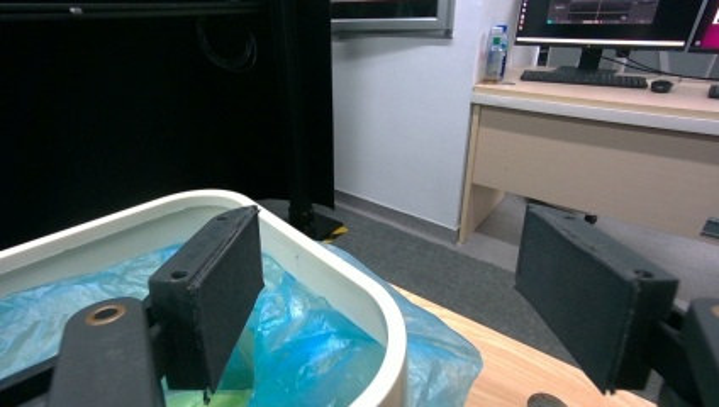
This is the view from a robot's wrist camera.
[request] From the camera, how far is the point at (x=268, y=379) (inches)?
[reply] Approx. 6.2 inches.
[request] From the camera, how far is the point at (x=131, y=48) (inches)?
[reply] Approx. 46.5 inches.
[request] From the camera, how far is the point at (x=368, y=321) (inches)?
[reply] Approx. 5.9 inches.
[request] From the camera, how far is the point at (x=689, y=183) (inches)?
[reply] Approx. 44.3 inches.
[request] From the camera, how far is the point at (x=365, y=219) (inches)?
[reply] Approx. 77.4 inches.
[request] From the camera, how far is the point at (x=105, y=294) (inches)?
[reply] Approx. 7.1 inches.
